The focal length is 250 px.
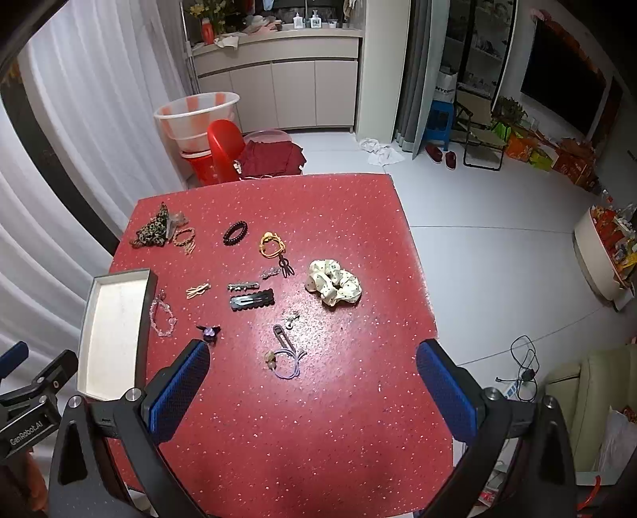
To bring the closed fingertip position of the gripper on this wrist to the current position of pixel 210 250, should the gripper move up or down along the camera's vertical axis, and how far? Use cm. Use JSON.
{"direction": "up", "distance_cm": 8.3}

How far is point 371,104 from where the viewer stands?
136.8 centimetres

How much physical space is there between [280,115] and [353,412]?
1858 millimetres

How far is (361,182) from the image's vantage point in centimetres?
59.4

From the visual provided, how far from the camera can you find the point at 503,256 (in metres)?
1.13

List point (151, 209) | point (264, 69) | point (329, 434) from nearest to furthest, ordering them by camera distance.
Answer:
point (329, 434), point (151, 209), point (264, 69)

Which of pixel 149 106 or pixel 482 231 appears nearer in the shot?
pixel 149 106

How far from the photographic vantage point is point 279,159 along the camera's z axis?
1.05 metres

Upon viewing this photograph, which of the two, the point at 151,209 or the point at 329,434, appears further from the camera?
the point at 151,209

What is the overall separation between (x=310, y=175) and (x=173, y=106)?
1.15m

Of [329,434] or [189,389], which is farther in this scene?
[329,434]

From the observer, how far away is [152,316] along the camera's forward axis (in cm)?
41.9

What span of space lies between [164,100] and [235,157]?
2.201ft

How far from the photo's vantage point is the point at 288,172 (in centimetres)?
99.8

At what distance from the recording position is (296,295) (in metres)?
0.44

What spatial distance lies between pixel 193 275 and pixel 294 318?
23.4 centimetres

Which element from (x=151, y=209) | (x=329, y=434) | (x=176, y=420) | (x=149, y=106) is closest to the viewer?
(x=176, y=420)

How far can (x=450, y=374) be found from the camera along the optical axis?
0.254 feet

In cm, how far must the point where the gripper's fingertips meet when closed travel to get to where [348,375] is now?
27.8

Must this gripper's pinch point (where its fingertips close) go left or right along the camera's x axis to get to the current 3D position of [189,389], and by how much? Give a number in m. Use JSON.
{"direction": "left", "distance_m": 0.053}

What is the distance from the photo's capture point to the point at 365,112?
4.687 ft

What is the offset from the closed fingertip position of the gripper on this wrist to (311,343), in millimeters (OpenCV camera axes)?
(-2, 83, 268)

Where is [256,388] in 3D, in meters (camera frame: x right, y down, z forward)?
(-0.091, 0.190, 0.361)

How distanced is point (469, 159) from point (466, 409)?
2201 millimetres

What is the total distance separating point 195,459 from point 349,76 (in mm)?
1974

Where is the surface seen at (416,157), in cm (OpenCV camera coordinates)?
(77.1, -84.1, 155.8)

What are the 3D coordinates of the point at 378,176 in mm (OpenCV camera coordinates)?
(176, -254, 605)
